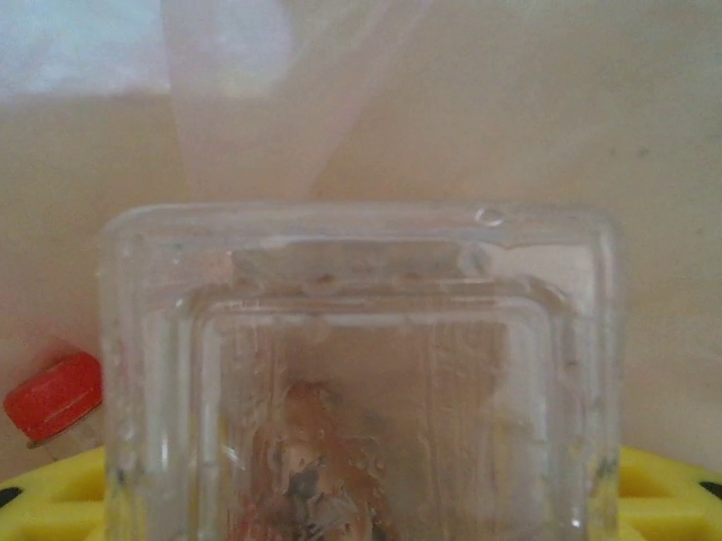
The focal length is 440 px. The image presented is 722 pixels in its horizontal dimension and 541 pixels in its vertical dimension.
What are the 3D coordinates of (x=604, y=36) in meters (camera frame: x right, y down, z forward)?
(0.070, -0.066, 0.122)

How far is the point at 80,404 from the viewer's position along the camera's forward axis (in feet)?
0.493

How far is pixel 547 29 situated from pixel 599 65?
1.8cm

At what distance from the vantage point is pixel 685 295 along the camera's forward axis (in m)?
0.115

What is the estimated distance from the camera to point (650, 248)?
0.117 m

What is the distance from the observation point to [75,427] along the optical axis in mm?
153

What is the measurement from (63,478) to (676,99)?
0.164 m

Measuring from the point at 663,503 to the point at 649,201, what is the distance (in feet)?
0.281

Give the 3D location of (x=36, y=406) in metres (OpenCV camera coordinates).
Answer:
(-0.105, 0.044, 0.144)

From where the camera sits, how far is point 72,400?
5.87 inches

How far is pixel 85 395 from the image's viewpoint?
5.96 inches

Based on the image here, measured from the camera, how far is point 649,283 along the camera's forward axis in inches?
4.61

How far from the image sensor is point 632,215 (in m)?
0.117

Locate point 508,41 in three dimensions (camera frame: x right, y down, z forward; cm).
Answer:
(4.1, -6.2, 11.7)

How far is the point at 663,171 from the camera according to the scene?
0.117 m
